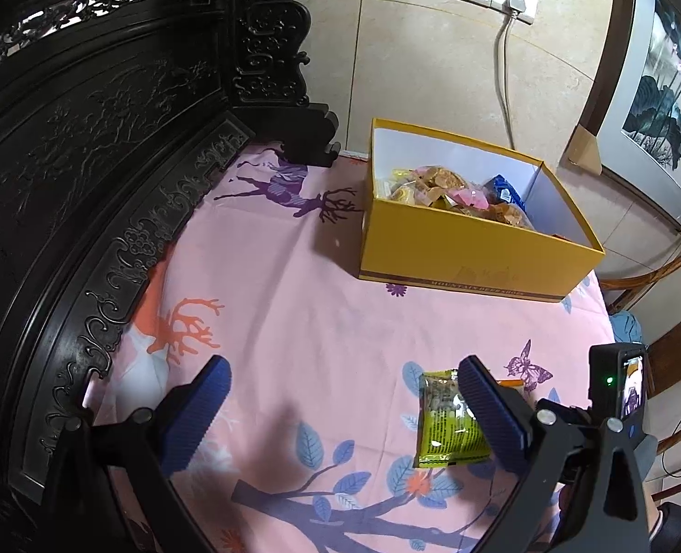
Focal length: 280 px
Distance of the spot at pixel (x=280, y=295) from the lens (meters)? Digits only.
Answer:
0.32
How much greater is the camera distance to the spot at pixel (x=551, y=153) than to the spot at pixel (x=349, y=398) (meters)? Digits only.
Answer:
0.18
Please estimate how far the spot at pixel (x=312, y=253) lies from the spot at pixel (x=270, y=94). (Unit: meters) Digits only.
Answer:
0.29
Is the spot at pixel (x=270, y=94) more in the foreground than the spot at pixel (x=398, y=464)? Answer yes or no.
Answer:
No
